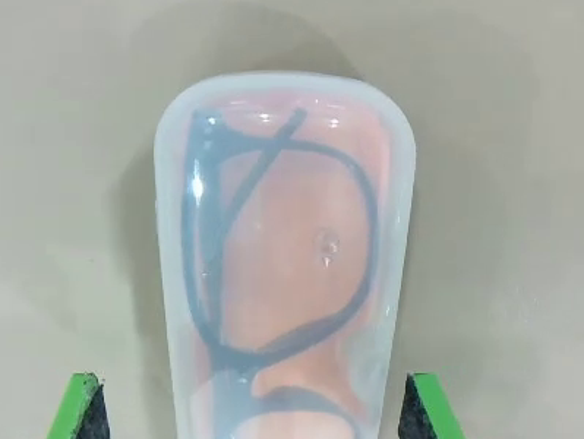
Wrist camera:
Could you estimate how far point 289,193 is from the camera? In millimeters, please. Digits only. -> 141
how far is point 251,237 from point 467,62 in real life
In millimeters, please. Digits only. -> 76
How far is it from point 297,145 over to point 15,438? In millimeters, please. Digits only. -> 167
